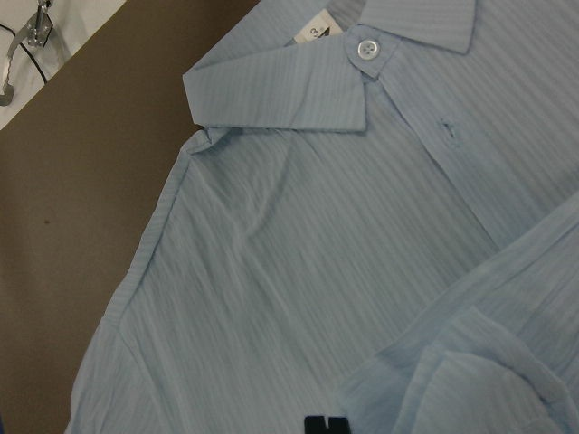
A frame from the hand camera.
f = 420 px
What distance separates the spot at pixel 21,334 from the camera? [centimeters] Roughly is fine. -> 35 centimeters
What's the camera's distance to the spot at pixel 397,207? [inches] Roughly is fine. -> 9 inches
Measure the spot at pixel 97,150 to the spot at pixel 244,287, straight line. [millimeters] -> 174 millimeters
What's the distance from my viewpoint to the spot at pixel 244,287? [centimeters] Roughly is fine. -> 26 centimeters
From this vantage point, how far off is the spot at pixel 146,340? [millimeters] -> 289 millimeters
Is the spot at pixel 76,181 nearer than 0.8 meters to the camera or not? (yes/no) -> yes
